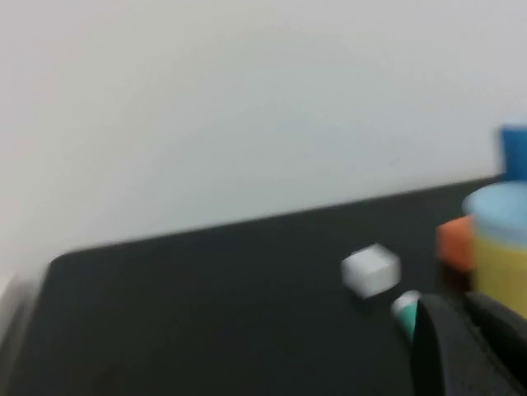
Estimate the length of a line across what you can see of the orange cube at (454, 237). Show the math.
Real size ≈ 5.0 cm
Edges: (453, 220), (456, 269)
Apparent size = √((456 − 453)² + (269 − 220)²) = 49 px
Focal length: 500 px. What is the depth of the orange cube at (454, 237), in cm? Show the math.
Depth = focal length × real size ÷ apparent size = 500 × 5.0 ÷ 49 = 51.0 cm
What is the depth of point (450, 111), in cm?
68.0
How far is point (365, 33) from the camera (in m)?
0.612
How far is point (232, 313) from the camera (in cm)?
46.9
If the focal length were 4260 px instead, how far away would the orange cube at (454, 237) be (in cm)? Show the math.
Depth = focal length × real size ÷ apparent size = 4260 × 5.0 ÷ 49 = 434.7 cm
